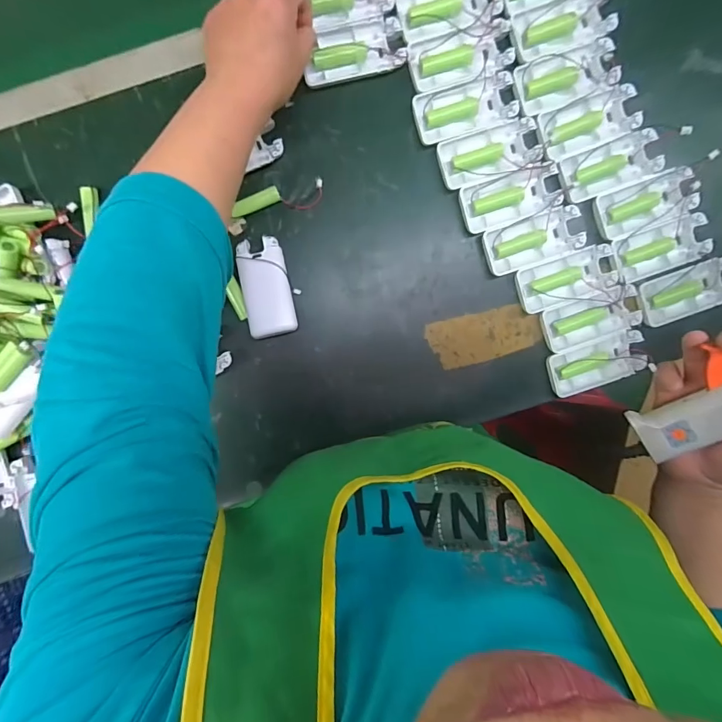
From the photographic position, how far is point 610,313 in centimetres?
42.6

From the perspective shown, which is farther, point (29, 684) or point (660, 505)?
point (660, 505)

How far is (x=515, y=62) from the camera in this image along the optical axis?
39.8 centimetres

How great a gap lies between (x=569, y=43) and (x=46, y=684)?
58.7 cm

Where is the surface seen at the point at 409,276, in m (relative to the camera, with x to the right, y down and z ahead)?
(0.048, -0.084, 0.419)

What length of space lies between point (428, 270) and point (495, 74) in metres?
0.190

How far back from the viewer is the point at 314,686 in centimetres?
17.5

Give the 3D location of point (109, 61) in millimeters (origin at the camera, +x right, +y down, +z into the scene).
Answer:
(-232, -276, 388)

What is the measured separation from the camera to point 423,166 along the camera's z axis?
410mm

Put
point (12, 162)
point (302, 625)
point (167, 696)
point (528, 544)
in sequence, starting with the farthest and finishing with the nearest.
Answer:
1. point (12, 162)
2. point (528, 544)
3. point (302, 625)
4. point (167, 696)

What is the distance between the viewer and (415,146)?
0.407 metres

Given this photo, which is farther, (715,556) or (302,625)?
(715,556)

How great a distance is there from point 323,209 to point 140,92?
0.658 feet

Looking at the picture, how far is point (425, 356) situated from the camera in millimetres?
431

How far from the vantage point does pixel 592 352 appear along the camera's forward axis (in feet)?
1.383

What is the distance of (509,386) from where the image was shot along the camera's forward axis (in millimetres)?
433

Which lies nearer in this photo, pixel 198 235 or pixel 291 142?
pixel 198 235

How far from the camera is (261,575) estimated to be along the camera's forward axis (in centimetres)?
21.4

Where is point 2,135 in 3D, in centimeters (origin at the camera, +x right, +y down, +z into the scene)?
(-33.3, -20.9, 39.0)

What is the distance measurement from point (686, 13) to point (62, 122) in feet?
2.005

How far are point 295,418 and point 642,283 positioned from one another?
374 millimetres

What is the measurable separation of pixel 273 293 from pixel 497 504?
262 millimetres

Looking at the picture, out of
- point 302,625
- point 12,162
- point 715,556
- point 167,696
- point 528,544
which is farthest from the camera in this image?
point 12,162
